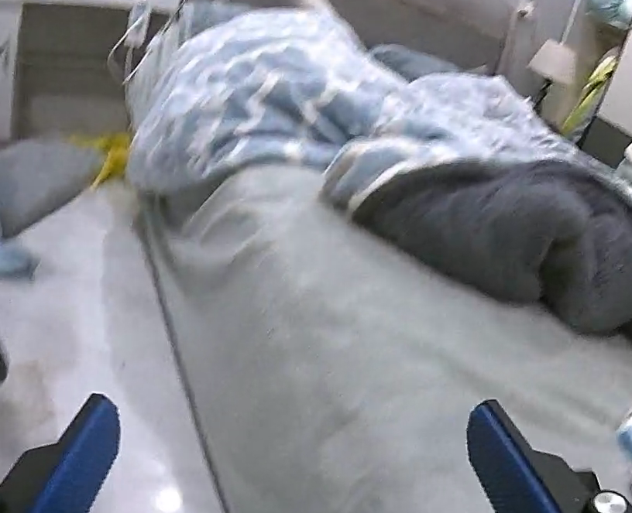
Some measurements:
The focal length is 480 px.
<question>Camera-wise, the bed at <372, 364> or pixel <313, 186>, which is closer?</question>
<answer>the bed at <372, 364></answer>
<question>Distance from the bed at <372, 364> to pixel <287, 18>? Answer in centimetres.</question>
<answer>around 96.4 cm</answer>
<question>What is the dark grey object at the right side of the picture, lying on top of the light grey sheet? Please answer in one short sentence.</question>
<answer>It is a bunched-up, dark grey piece of soft fabric that looks like a blanket.</answer>
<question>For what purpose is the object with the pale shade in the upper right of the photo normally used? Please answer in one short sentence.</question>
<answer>It is normally used to provide light.</answer>
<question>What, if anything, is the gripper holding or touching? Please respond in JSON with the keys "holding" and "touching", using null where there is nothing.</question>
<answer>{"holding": null, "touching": null}</answer>
